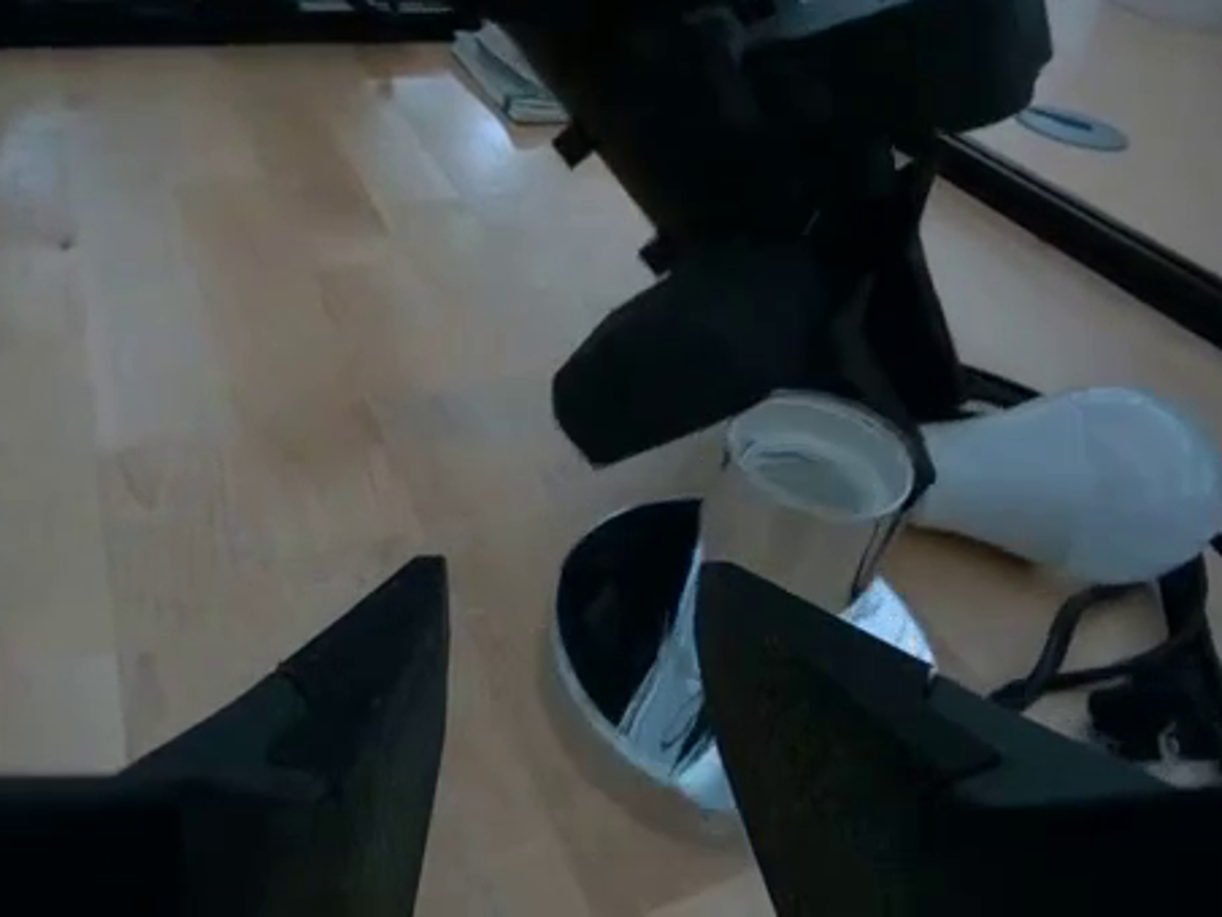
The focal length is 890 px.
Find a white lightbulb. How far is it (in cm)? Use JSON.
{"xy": [1082, 482], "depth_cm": 25.1}
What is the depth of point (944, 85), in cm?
20.3
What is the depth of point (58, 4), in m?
0.504
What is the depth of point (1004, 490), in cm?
26.0
